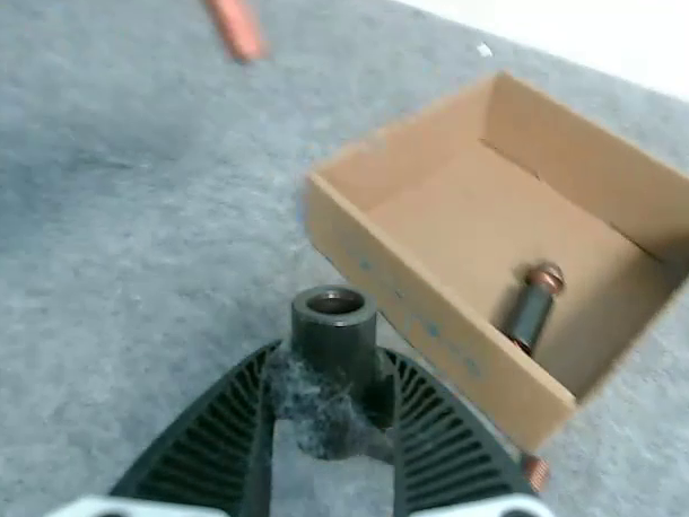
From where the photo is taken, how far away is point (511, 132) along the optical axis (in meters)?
0.320

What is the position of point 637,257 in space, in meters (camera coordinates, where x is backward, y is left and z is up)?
(-0.282, -0.165, 0.000)

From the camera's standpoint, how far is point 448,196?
1.013ft

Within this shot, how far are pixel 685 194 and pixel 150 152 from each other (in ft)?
1.013

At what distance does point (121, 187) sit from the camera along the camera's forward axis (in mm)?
309

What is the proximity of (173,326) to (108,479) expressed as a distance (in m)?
0.071

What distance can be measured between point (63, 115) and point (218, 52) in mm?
126

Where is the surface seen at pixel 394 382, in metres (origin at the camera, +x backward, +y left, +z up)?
(-0.109, -0.011, -0.026)

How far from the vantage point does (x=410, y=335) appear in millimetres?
244

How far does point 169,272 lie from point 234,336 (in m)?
0.054

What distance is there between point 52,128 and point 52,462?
22.8cm

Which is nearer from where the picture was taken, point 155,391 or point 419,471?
point 419,471

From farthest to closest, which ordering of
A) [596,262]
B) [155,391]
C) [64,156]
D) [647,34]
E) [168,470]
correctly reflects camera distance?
[647,34]
[64,156]
[596,262]
[155,391]
[168,470]

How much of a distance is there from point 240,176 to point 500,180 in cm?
16.4

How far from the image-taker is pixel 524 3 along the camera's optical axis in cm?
40.9

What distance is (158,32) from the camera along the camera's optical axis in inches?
16.84

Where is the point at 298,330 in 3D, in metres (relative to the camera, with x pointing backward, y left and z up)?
(-0.107, 0.010, -0.015)

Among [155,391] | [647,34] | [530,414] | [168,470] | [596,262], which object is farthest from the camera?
[647,34]

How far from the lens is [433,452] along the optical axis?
8.9cm

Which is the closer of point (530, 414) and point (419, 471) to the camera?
point (419, 471)

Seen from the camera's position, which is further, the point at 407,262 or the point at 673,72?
the point at 673,72

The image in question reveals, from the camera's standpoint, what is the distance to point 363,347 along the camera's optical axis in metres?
0.106

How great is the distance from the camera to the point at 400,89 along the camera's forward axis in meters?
0.387
